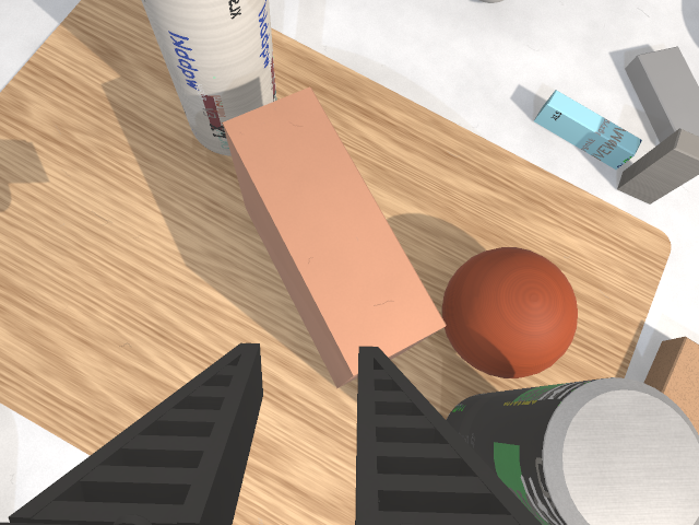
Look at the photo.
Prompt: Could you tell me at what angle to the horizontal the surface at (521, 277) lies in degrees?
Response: 21

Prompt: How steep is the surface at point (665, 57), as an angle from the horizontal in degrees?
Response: 0

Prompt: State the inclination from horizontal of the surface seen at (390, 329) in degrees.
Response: 0

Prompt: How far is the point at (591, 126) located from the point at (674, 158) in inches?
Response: 2

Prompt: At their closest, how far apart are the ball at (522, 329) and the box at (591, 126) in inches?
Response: 4

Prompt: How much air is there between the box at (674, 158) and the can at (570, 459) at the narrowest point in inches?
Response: 6

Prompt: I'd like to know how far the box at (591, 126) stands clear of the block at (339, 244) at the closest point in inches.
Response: 6

